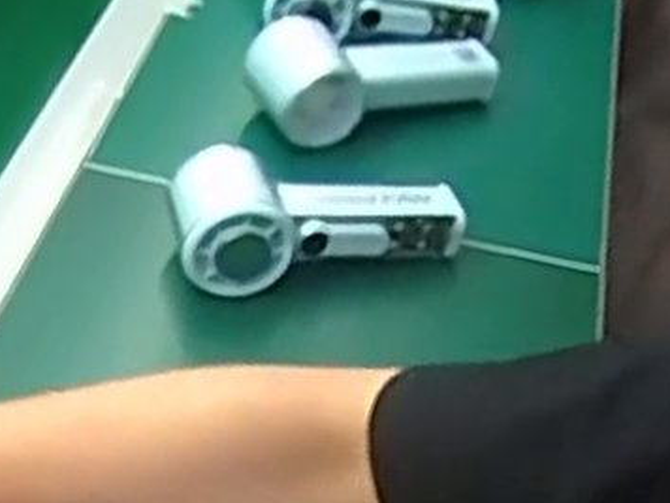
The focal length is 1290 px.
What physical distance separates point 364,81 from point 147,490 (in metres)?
0.402

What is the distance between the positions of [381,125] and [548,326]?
17.5cm

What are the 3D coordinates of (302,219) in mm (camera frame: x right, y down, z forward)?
(-17, -16, 673)

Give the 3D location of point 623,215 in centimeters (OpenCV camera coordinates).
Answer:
(29.1, -3.4, 134.3)

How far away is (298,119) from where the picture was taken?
2.598ft

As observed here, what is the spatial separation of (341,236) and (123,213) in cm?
15.7

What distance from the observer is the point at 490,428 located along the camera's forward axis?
40.0 cm

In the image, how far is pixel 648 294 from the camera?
4.658 ft

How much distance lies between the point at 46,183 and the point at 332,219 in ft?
1.198

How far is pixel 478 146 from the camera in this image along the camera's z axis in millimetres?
894

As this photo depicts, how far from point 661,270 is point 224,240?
0.856 metres

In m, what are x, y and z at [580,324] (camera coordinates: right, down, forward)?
(0.138, 0.042, 0.739)

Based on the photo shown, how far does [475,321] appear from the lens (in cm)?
72.6

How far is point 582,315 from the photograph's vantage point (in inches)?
29.02

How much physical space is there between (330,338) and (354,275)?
37 mm

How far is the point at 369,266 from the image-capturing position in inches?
27.43

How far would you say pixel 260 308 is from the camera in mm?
681

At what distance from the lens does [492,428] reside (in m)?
0.400
